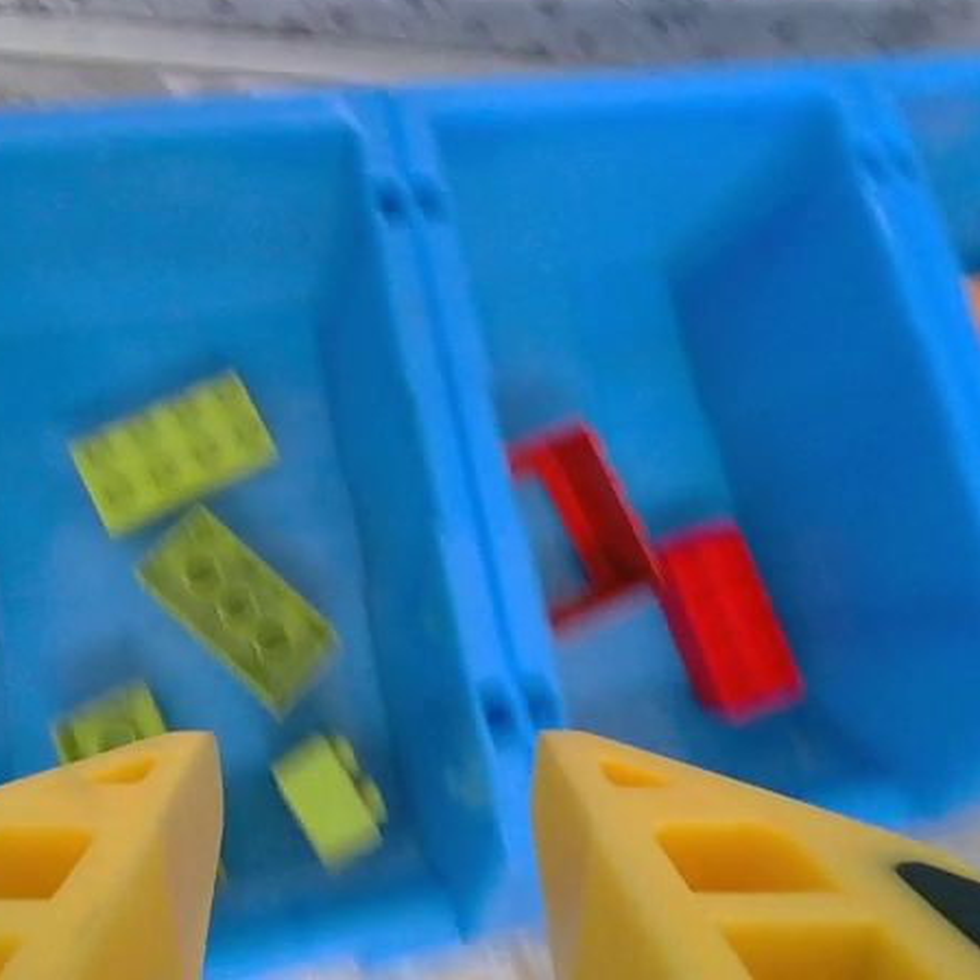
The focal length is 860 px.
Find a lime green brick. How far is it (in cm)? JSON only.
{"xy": [201, 439], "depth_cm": 29.8}
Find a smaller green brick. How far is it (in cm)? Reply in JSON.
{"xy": [123, 716], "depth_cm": 26.9}
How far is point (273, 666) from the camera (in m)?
0.282
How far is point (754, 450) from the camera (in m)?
0.322
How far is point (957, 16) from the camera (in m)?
0.386
